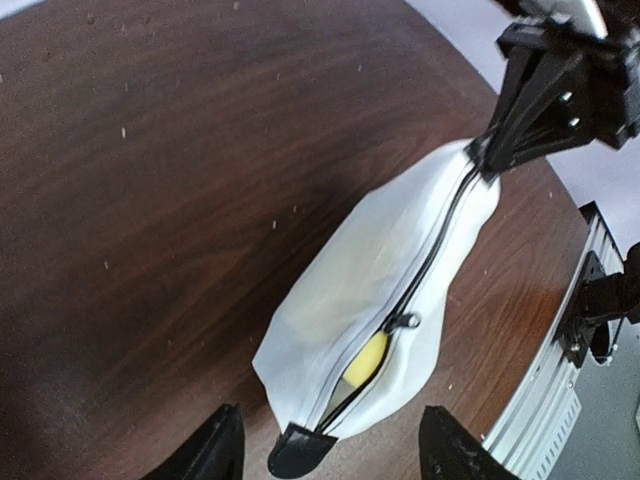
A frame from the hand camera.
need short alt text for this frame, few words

Robot gripper holding a white zippered pouch

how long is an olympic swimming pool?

50 metres

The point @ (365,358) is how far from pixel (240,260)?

12.6 centimetres

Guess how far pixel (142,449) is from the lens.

17.3 centimetres

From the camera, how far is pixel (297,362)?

16.3 centimetres

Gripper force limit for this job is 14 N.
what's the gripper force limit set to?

The gripper force limit is 14 N.

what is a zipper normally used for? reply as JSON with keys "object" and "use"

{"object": "zipper", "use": "opening and closing a bag or garment"}

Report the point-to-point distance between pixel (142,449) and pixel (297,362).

13.1 centimetres

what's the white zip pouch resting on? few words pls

a dark brown wood-grain tabletop

